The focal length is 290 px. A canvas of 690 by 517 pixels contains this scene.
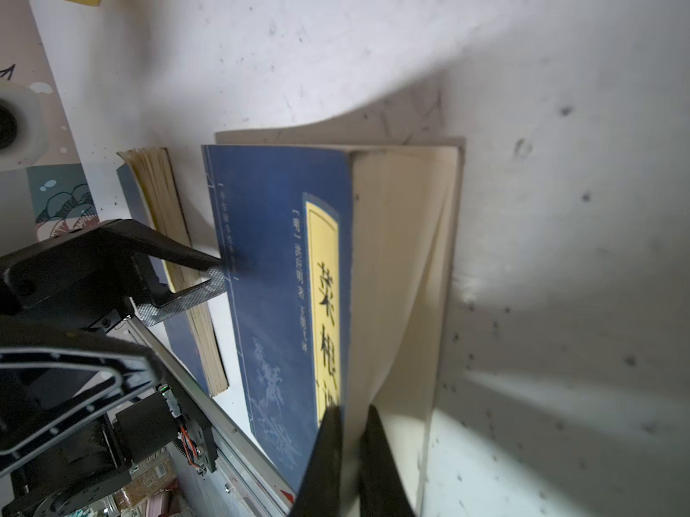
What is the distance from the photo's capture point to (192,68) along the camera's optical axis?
14.5cm

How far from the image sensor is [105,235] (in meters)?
0.174

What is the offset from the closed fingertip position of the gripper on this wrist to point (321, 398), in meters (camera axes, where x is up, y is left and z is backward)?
(-0.002, 0.010, -0.020)

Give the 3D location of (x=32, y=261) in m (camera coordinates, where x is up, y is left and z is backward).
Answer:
(-0.001, 0.148, -0.141)

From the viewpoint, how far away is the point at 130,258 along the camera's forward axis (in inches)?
6.88

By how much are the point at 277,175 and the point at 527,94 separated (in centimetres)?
7.3

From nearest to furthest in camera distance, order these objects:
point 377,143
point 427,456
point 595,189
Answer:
point 595,189 → point 377,143 → point 427,456

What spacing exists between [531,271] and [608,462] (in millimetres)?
46

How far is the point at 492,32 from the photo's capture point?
0.190 ft

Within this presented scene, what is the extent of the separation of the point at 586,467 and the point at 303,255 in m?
0.093

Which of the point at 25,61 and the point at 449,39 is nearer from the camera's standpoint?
the point at 449,39

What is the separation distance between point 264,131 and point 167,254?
0.100 metres

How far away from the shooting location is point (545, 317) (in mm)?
67

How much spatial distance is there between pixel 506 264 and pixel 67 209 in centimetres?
71.3

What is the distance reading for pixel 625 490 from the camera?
6.6 cm

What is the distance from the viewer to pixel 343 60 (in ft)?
0.274

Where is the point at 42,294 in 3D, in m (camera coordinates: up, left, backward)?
(-0.016, 0.147, -0.145)

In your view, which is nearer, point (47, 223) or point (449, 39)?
point (449, 39)

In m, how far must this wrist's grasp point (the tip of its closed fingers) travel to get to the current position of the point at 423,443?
0.031

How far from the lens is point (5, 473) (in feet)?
0.371

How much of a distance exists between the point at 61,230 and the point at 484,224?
711 millimetres

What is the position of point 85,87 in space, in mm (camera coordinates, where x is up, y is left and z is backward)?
(176, 284, -322)

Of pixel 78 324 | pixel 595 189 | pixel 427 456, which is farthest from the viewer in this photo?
pixel 78 324

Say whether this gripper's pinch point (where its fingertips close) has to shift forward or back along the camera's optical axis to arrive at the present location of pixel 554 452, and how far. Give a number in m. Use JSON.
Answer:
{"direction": "back", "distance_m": 0.020}

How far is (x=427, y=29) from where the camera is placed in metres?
0.066

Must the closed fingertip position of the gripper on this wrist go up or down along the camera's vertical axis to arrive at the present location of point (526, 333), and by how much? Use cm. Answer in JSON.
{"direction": "up", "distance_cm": 3.2}

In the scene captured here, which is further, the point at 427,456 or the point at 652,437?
the point at 427,456
